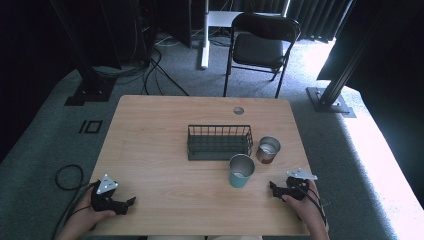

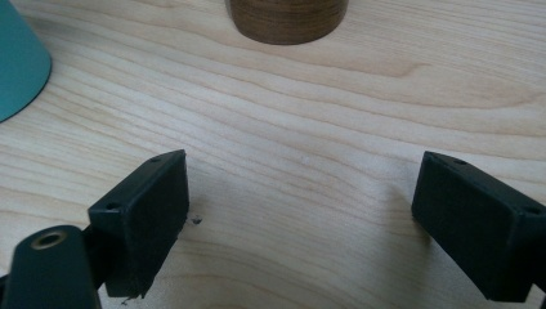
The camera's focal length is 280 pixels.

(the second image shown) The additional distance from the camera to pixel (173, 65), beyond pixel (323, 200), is 3 centimetres.
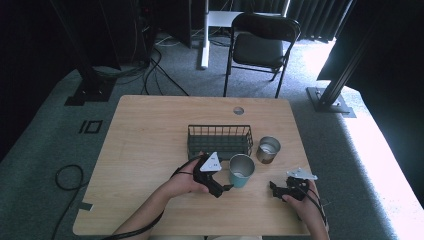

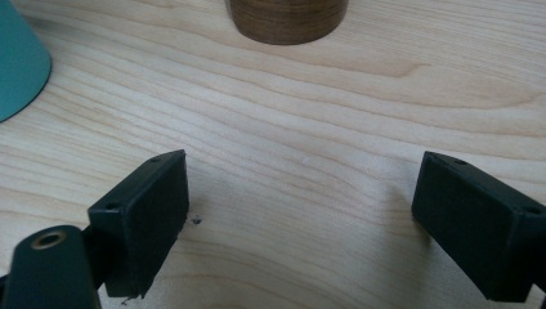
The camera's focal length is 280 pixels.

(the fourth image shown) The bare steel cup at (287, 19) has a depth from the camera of 13 centimetres.
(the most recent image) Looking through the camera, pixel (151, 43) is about 14 centimetres away.
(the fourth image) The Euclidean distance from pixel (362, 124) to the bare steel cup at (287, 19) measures 6 centimetres.
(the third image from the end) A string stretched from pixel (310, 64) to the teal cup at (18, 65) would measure 13 centimetres.
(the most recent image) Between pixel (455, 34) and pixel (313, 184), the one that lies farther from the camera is pixel (455, 34).
